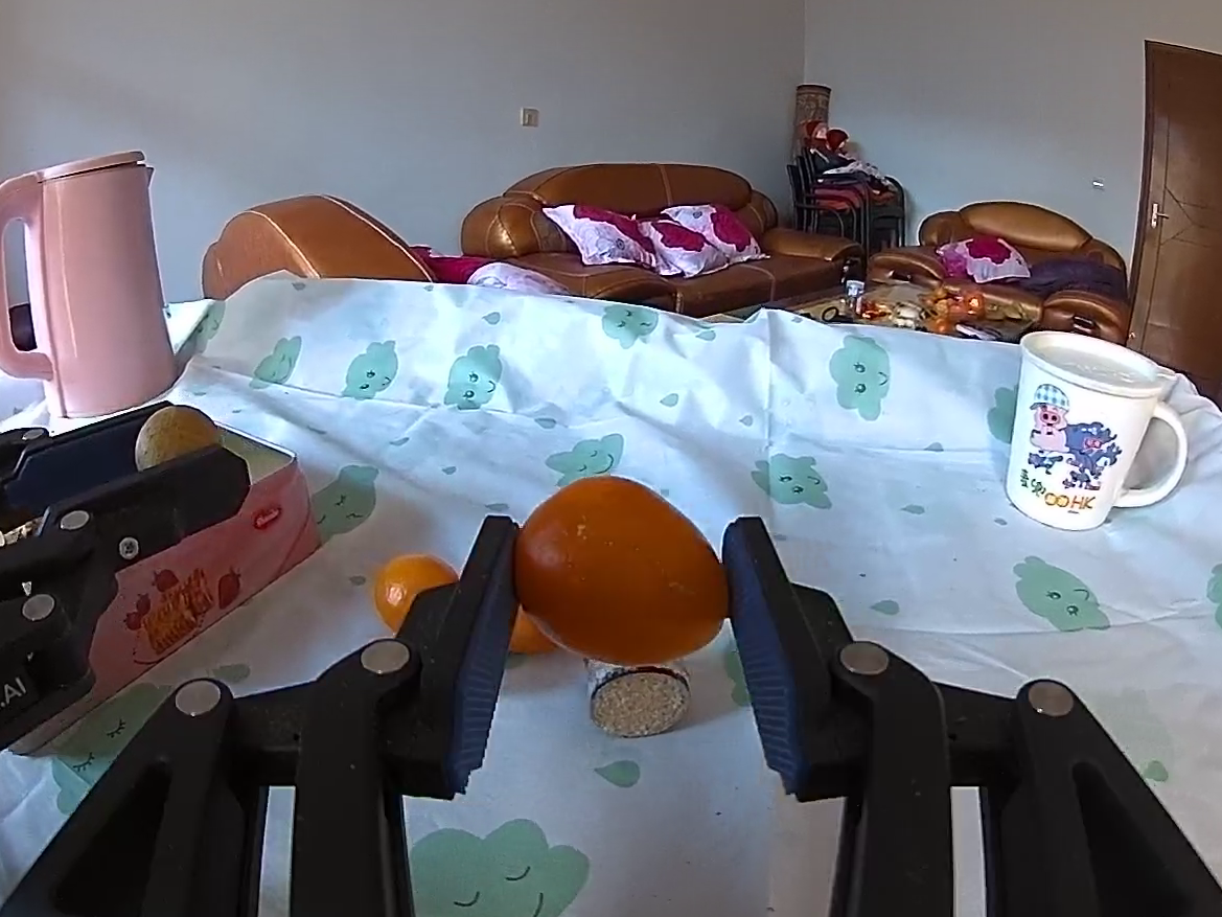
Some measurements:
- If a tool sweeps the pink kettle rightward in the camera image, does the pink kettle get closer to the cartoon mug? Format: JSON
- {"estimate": "yes"}
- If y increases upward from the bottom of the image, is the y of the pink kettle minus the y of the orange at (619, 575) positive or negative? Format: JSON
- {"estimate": "positive"}
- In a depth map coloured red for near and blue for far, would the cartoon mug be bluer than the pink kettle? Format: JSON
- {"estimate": "no"}
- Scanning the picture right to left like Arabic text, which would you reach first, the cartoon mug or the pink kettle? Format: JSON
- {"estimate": "the cartoon mug"}
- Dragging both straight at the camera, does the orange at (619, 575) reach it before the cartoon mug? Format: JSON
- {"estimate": "yes"}
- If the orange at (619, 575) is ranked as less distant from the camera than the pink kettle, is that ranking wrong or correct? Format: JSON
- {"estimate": "correct"}
